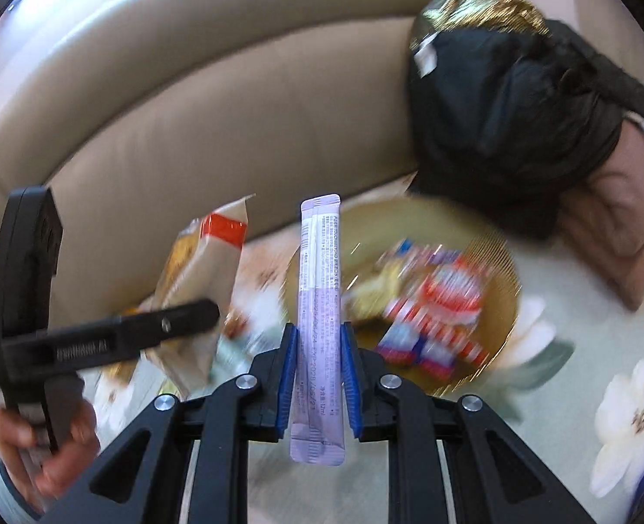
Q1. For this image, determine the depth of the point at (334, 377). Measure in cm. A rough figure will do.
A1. Around 11cm

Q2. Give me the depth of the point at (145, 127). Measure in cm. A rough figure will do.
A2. Around 34cm

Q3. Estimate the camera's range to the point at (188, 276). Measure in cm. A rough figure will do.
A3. Around 16cm

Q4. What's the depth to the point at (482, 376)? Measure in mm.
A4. Around 238mm

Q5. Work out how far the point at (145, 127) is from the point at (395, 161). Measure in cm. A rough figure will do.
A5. Around 47cm

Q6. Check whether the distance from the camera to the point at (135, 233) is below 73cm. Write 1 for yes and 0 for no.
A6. 1

